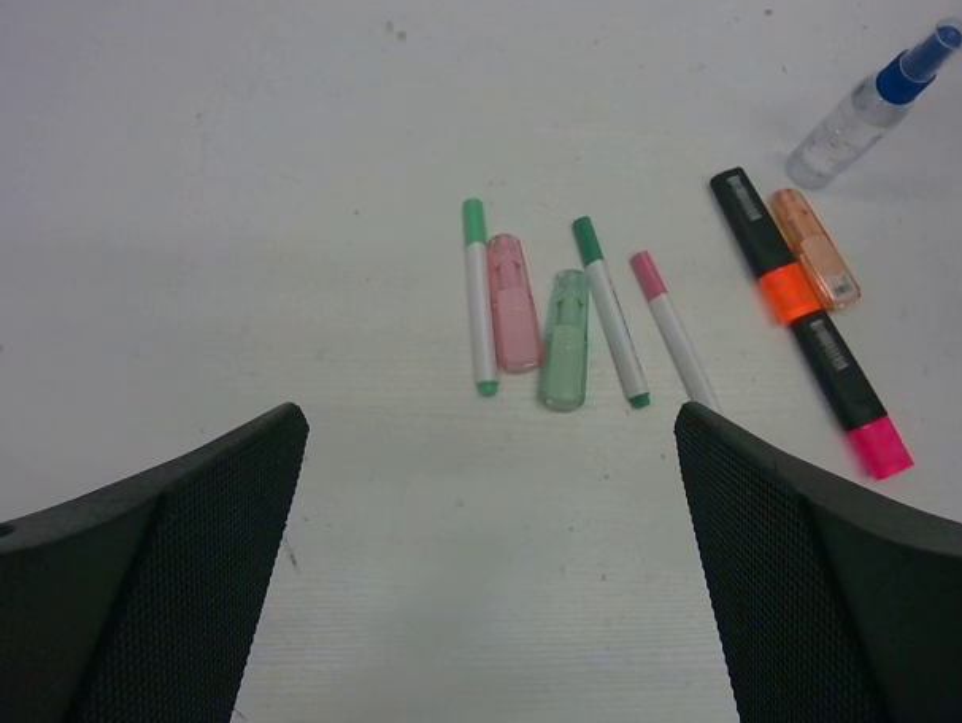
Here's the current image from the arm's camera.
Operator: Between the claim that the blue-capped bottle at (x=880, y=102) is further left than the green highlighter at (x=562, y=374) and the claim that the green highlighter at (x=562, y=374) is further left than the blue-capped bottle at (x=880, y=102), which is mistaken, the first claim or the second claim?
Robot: The first claim
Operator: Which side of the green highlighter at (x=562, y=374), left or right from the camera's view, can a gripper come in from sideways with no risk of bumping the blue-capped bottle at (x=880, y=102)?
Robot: Left
